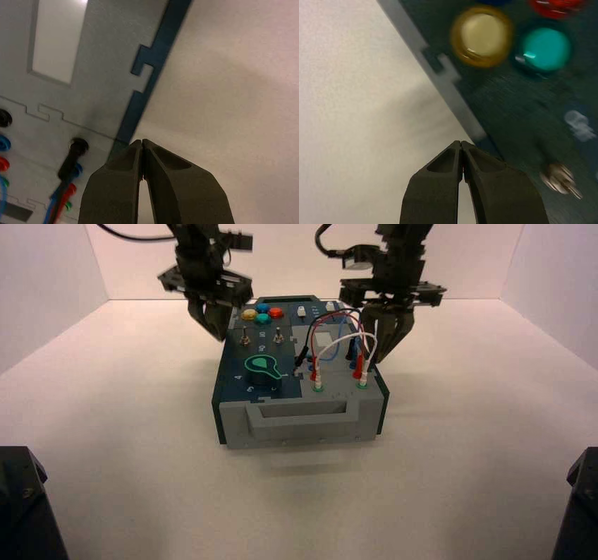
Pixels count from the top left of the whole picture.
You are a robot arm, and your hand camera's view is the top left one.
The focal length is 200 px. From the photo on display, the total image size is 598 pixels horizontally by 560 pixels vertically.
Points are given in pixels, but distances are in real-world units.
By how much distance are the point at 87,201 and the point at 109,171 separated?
17 mm

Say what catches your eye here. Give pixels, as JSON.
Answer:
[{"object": "wire sockets", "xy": [0, 141]}]

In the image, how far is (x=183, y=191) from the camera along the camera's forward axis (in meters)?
0.074

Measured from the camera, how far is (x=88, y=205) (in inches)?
2.64

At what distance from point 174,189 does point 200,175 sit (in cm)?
1.6

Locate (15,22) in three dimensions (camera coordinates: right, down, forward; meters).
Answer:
(-0.077, -0.051, 0.105)

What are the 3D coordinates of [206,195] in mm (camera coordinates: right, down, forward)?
(20, 30, 73)

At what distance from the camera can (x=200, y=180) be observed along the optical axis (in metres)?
0.081

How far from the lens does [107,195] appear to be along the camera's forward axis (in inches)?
2.72

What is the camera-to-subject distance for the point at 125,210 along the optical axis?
2.69 inches

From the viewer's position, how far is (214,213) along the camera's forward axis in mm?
72

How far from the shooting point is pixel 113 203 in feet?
0.224

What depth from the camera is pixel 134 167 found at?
0.297ft
